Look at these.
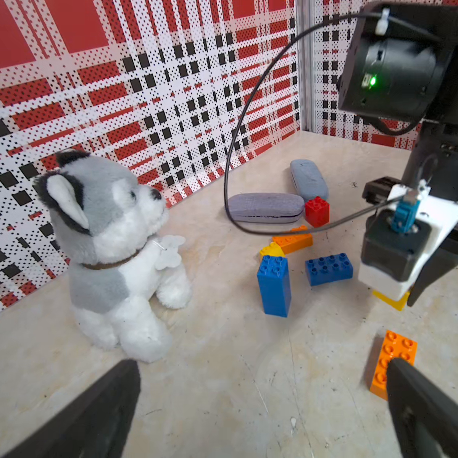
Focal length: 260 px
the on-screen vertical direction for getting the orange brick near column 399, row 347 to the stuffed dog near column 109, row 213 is up
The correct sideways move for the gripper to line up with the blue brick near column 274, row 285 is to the right.
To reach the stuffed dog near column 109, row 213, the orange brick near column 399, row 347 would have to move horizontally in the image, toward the left.
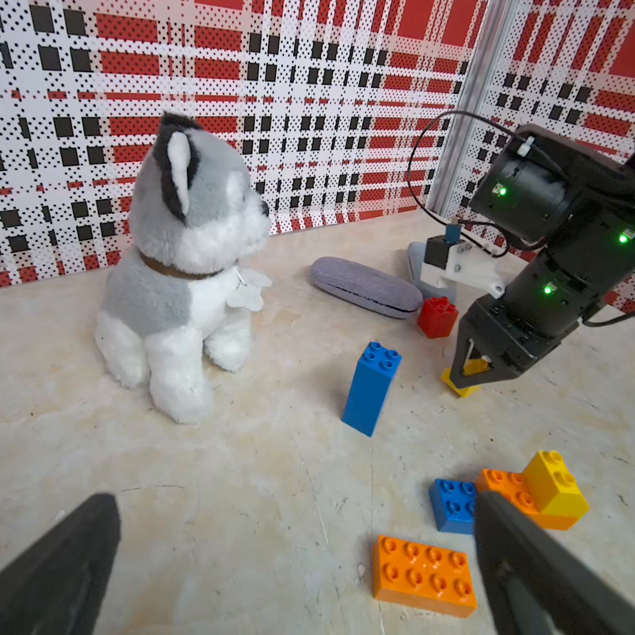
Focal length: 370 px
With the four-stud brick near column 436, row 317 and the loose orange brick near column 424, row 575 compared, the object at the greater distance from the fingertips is the four-stud brick.
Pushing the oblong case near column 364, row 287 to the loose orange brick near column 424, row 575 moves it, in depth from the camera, closer
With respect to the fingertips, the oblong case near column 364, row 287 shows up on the right side of the frame.
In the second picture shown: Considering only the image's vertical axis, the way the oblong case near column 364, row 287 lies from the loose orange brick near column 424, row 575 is up.
